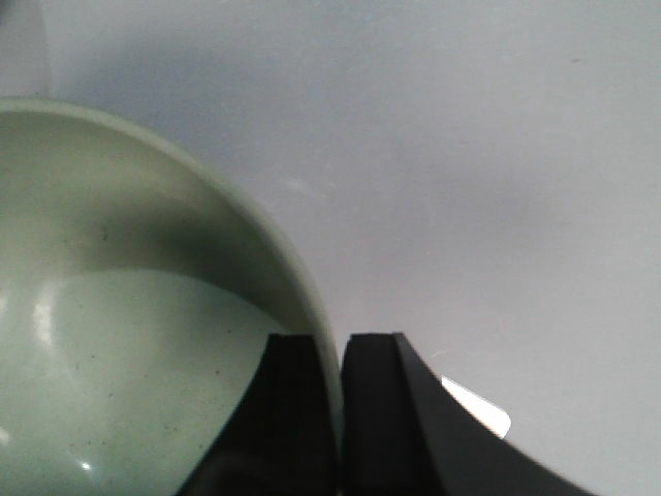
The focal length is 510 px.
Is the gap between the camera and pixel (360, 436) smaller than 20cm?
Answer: Yep.
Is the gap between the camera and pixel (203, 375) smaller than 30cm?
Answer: Yep.
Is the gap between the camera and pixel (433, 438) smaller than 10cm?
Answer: Yep.
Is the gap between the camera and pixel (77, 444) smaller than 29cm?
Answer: Yep.
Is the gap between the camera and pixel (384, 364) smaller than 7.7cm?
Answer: Nope.
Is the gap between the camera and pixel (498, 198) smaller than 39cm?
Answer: Yep.
